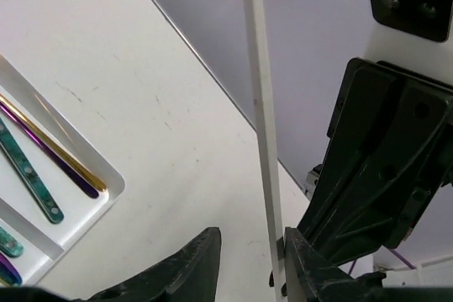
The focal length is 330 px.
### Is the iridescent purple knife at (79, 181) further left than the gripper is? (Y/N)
Y

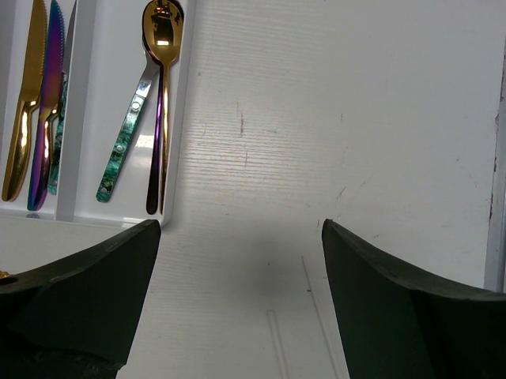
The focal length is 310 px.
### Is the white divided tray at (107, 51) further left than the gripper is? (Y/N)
Y

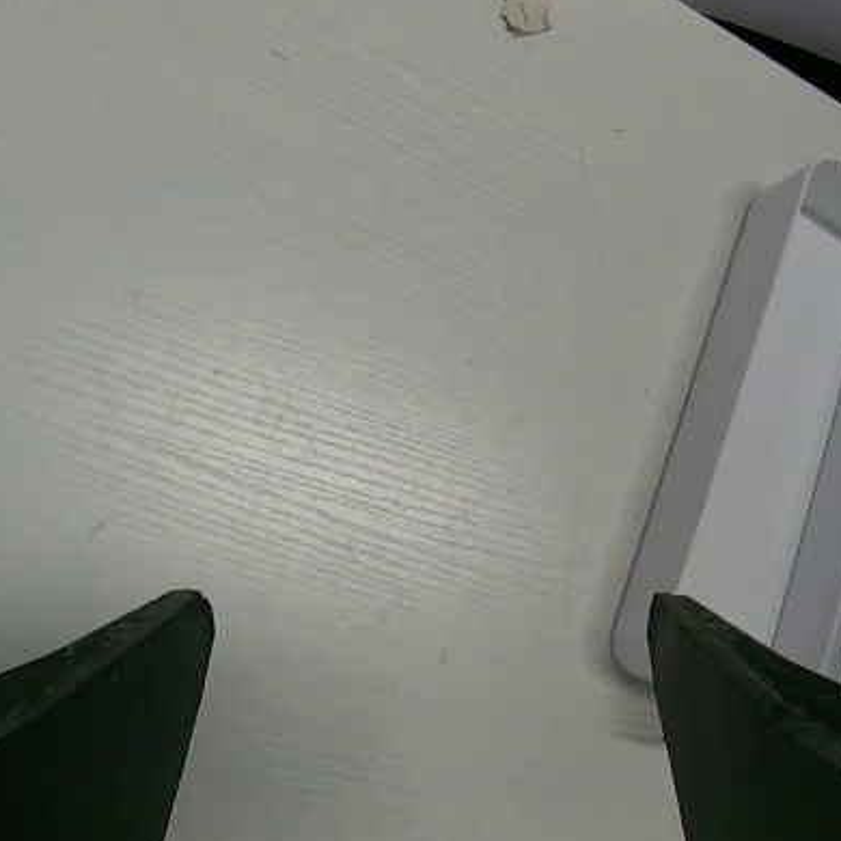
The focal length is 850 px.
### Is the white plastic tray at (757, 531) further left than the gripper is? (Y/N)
N

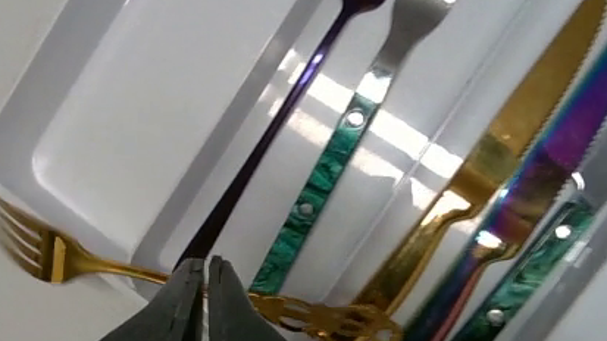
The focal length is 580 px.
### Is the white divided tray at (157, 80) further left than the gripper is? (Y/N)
Y

